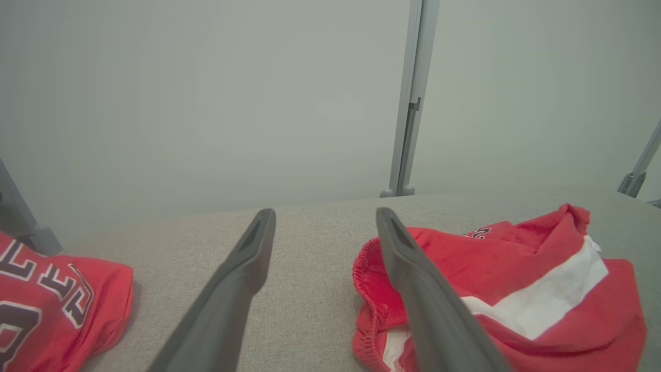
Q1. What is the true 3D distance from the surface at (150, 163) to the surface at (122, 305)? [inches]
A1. I'd say 19.6 inches.

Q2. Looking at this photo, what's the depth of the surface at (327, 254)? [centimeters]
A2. About 31.6 centimeters from the camera.

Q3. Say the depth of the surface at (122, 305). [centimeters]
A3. The camera is 22.6 centimeters from the surface at (122, 305).

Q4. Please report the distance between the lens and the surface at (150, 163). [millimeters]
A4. Depth: 612 millimeters.

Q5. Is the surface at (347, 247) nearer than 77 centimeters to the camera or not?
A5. yes

